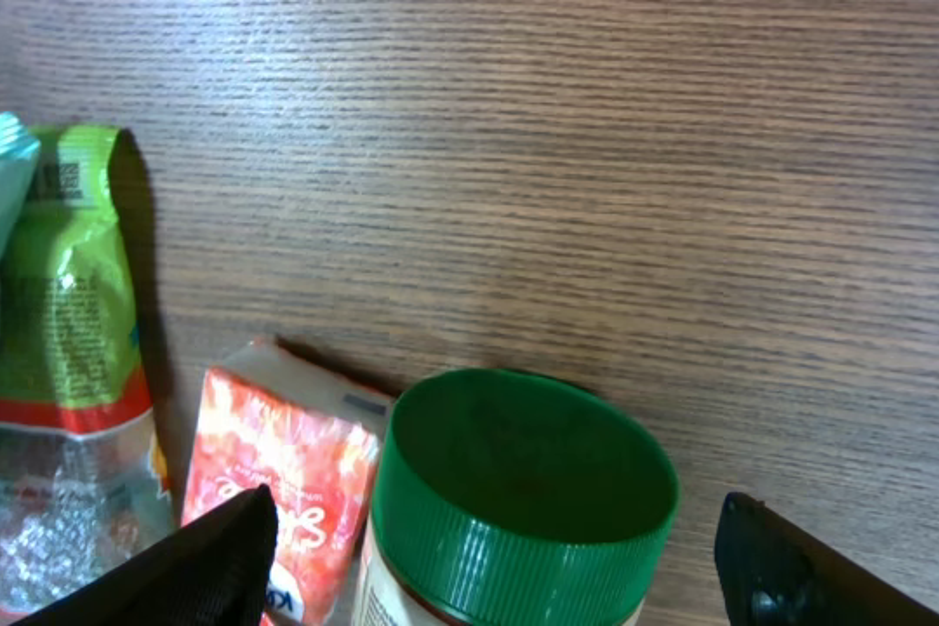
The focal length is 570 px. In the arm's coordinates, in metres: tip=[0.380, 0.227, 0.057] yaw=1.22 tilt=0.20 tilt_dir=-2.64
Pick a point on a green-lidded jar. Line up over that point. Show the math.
Green-lidded jar: pixel (526, 492)
Spot straight below the gripper: (502, 487)
Error right in the image ≈ 0.004 m
Error up in the image ≈ -0.002 m
Image right, in the arm's axes = (cos(yaw), sin(yaw)) = (cos(1.22), sin(1.22)) = (0.344, 0.939)
Image up, in the arm's axes = (-sin(yaw), cos(yaw)) = (-0.939, 0.344)
Move = error right * image right + error up * image up = 0.004 * (0.344, 0.939) + (-0.002) * (-0.939, 0.344) = (0.003, 0.003) m
New position = tip + move = (0.380, 0.227) + (0.003, 0.003) = (0.383, 0.230) m
Distance to move = sqrt(0.003^2 + 0.003^2) = 0.004 m
Lined up before the move (within 0.02 m)? 0.004 < 0.02, so yes
